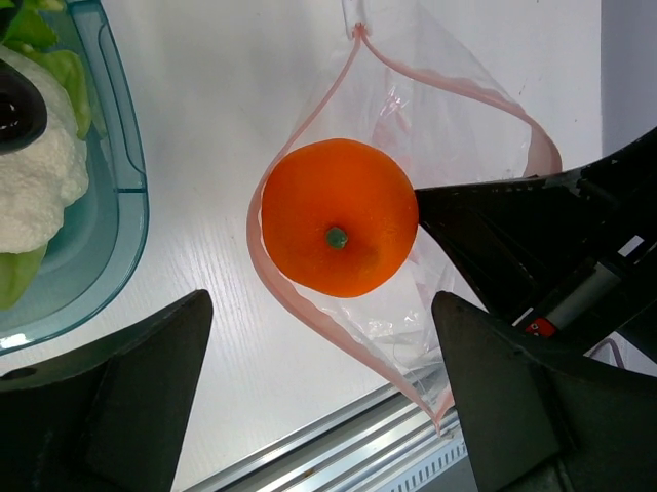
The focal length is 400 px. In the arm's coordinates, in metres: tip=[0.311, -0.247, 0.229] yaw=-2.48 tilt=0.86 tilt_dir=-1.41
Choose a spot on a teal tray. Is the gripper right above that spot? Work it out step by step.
Teal tray: at (65, 299)
Spot straight below the gripper: (279, 278)
Error right in the picture ≈ -0.094 m
Error up in the picture ≈ -0.023 m
Picture right, in the arm's axes = (cos(yaw), sin(yaw)) = (cos(-2.48), sin(-2.48)) = (-0.789, -0.614)
Picture up, in the arm's axes = (-sin(yaw), cos(yaw)) = (0.614, -0.789)
Move = error right × picture right + error up × picture up = -0.094 × (-0.789, -0.614) + (-0.023) × (0.614, -0.789) = (0.060, 0.076) m
New position = tip + move = (0.311, -0.247) + (0.060, 0.076) = (0.371, -0.171) m
Length of the move = √(0.060² + 0.076²) = 0.097 m
Lined up (within 0.02 m)? 0.097 ≥ 0.02, so no
